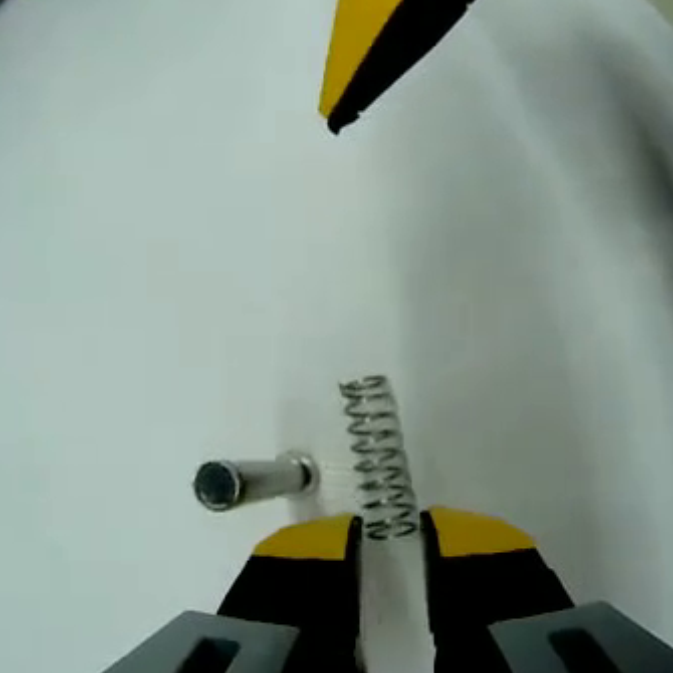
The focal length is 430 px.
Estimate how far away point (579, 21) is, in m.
0.193
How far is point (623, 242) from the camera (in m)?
0.147
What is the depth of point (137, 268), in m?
0.167
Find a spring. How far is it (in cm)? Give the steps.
Position in the image: (386, 499)
Edge pixels: (356, 461), (405, 453)
Size in the image = √((405 − 356)² + (461 − 453)²) = 50 px
Actual size ≈ 1.6 cm
Distance = focal length × actual size / size in the image = 430 × 1.6 / 50 = 13.8 cm
